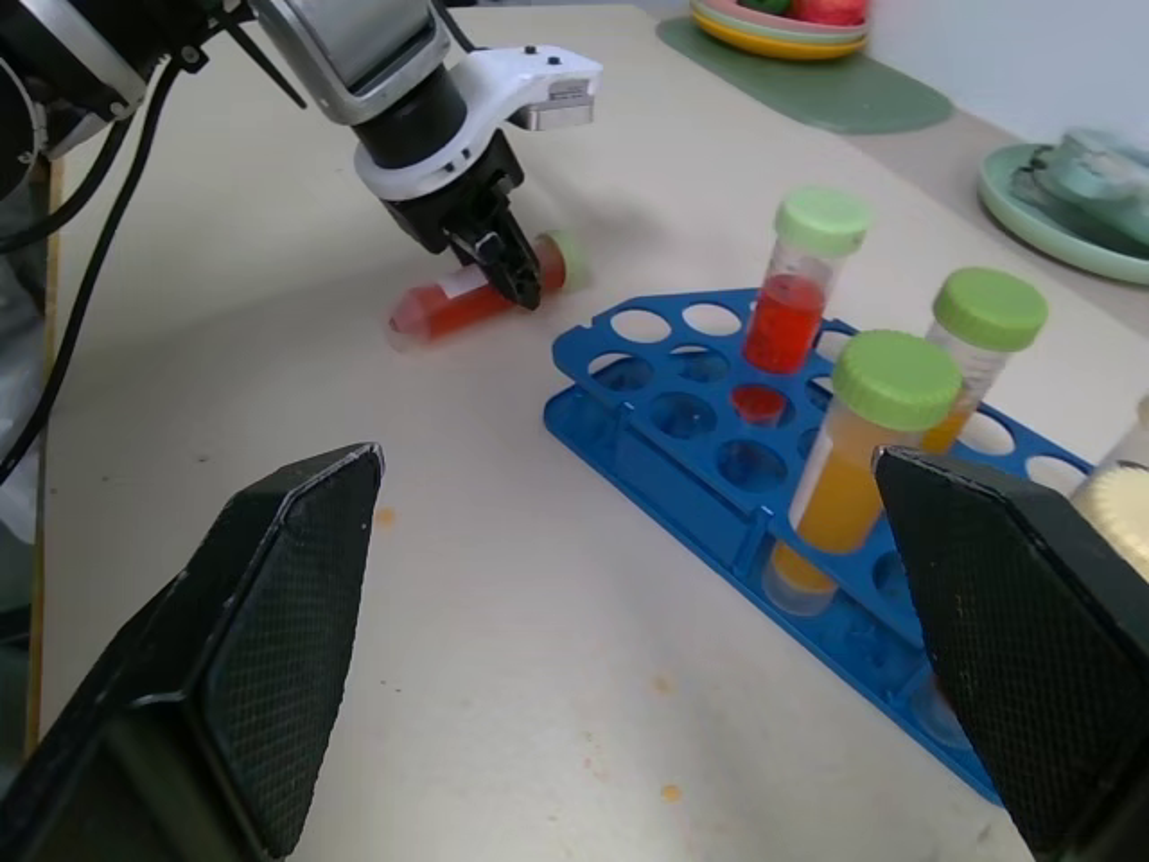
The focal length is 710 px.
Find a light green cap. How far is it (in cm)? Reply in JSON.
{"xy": [894, 378], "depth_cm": 21.0}
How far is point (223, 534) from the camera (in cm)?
6.8
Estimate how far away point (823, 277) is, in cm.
28.9
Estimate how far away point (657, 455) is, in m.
0.293
